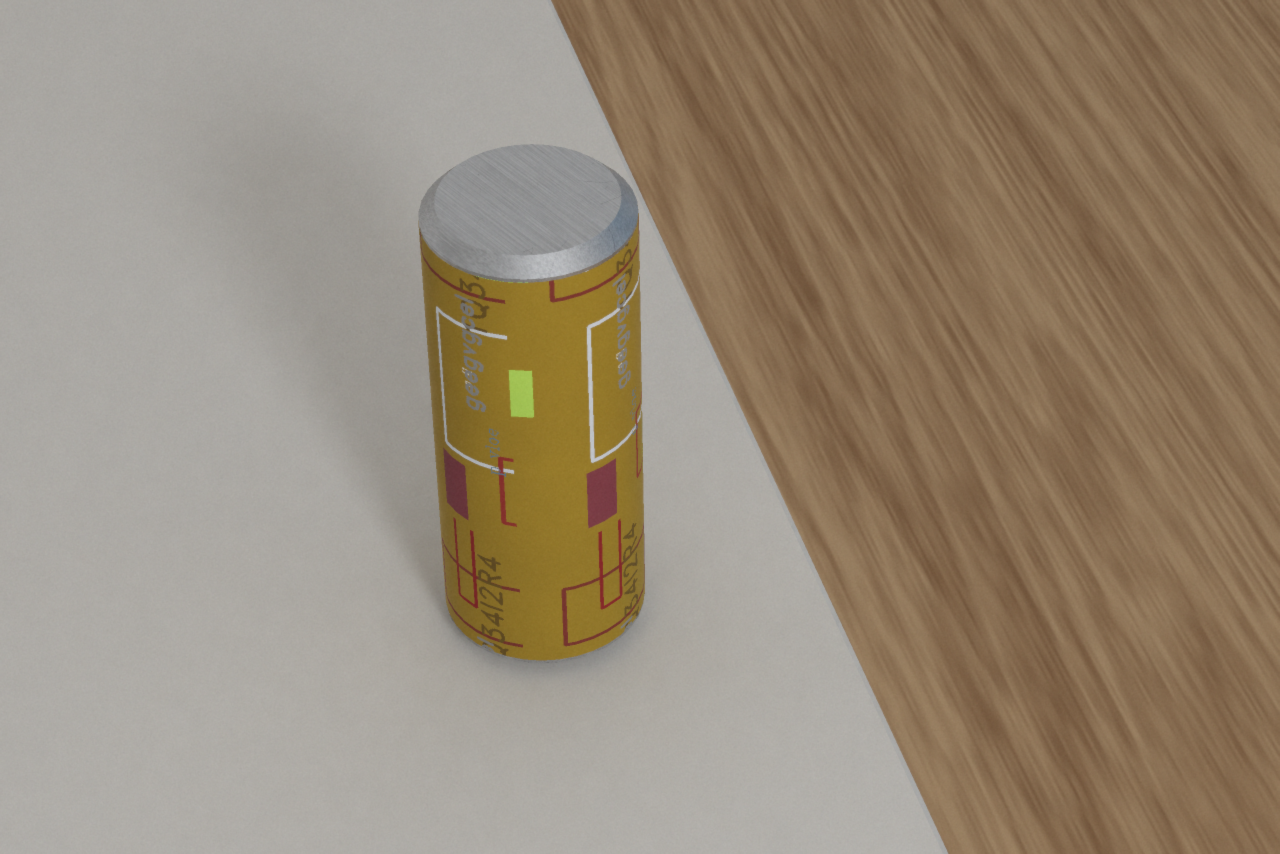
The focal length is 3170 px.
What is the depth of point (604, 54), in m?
2.177
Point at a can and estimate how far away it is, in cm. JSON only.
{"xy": [536, 399], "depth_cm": 76.7}
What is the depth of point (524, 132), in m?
1.014
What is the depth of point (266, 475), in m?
0.888
